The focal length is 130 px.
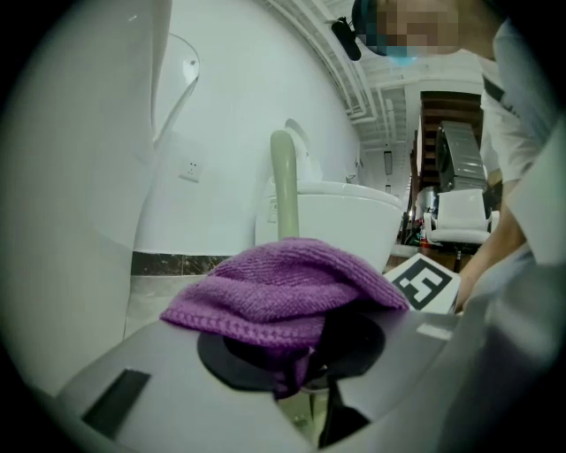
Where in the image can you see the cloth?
(283,287)

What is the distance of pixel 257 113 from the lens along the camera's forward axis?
67.0 cm

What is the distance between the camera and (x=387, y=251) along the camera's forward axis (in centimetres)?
38.6

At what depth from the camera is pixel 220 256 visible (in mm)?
617

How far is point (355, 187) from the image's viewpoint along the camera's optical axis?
0.398 metres

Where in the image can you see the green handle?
(283, 186)

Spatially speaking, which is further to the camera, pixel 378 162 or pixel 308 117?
pixel 378 162

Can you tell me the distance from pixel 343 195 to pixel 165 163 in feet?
2.209

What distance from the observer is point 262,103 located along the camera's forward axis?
26.73 inches

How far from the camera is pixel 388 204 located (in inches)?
14.51

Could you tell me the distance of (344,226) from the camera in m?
0.406

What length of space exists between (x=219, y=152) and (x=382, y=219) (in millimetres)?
724

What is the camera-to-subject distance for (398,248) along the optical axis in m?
1.131

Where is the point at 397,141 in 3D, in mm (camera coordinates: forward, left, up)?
(2199, -2609, 1933)

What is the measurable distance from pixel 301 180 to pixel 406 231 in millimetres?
4639

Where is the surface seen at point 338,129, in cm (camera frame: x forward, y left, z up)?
(160.9, -78.8, 138.4)

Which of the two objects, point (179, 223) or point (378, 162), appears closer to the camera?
point (179, 223)

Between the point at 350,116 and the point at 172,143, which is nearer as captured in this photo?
the point at 172,143

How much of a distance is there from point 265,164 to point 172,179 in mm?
507
